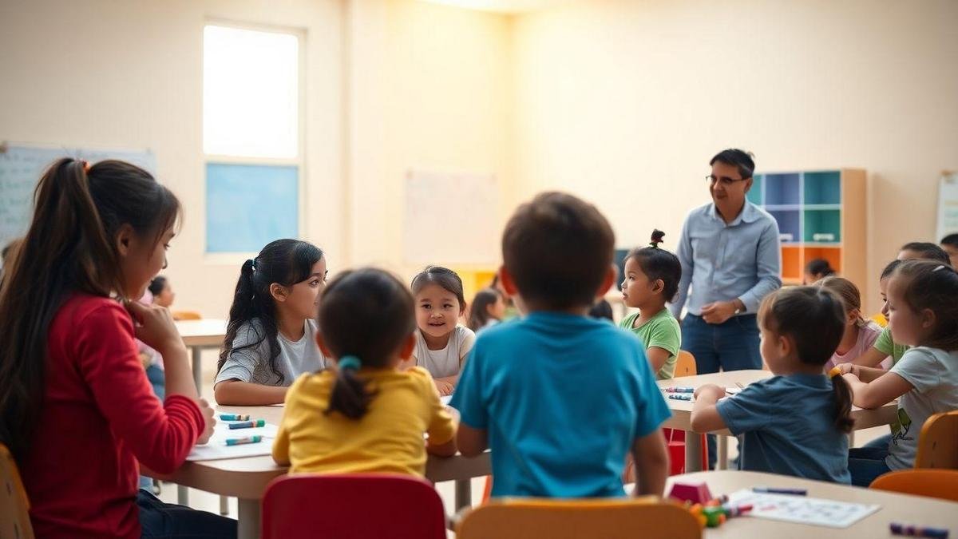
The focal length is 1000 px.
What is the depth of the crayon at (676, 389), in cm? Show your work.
Edges: (662, 389), (694, 390)
True size ≈ 9.2 cm
Size in the image = √((694 − 662)² + (390 − 389)²) = 32 px
Depth = focal length × true size / size in the image = 1000 × 9.2 / 32 = 287.5 cm
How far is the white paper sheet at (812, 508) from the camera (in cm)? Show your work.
Edges: (728, 495), (874, 512)
True size ≈ 24.1 cm
Size in the image = √((874 − 728)² + (512 − 495)²) = 147 px
Depth = focal length × true size / size in the image = 1000 × 24.1 / 147 = 163.9 cm
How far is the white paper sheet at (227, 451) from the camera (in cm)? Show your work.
Edges: (192, 448), (272, 442)
True size ≈ 16.1 cm
Size in the image = √((272 − 192)² + (448 − 442)²) = 80 px
Depth = focal length × true size / size in the image = 1000 × 16.1 / 80 = 201.3 cm
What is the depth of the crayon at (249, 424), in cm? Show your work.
Edges: (228, 425), (265, 422)
True size ≈ 8.5 cm
Size in the image = √((265 − 228)² + (425 − 422)²) = 37 px
Depth = focal length × true size / size in the image = 1000 × 8.5 / 37 = 229.7 cm
